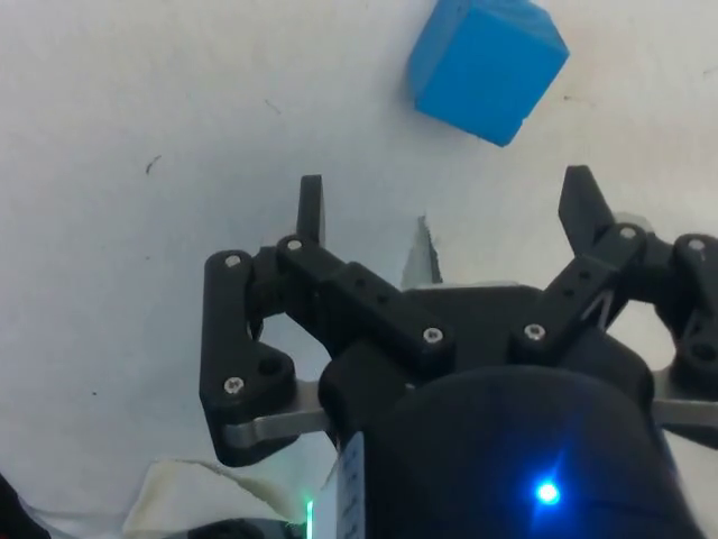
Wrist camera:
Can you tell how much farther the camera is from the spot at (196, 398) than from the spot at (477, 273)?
Approximately 8.3 cm
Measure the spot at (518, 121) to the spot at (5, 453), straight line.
Approximately 48.9 cm
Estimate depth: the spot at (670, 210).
Approximately 39.8 cm
